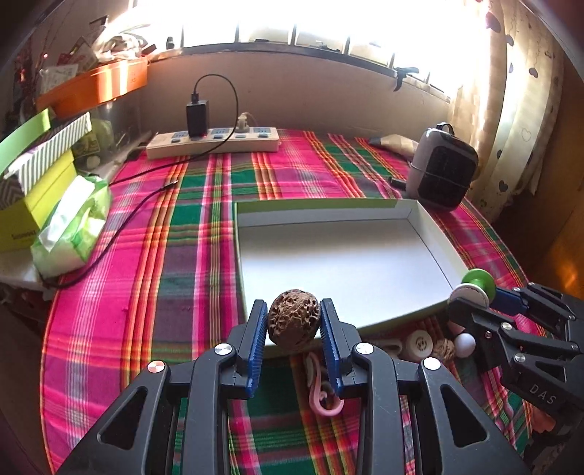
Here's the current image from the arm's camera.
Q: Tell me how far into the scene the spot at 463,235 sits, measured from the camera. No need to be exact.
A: Roughly 305 mm
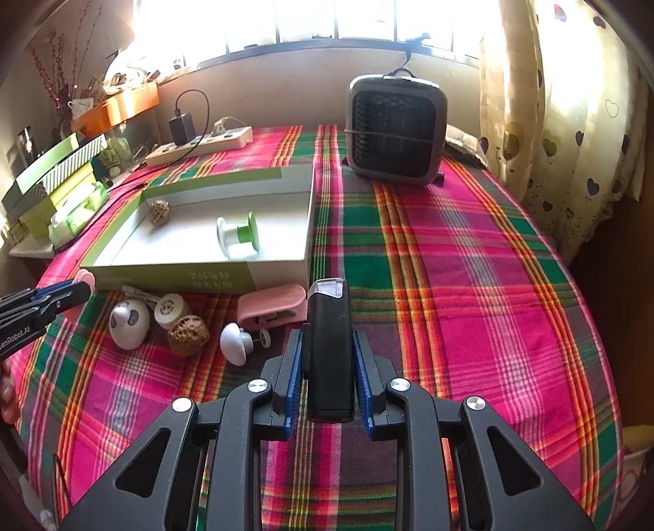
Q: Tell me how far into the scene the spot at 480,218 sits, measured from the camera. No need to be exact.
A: Roughly 244 mm
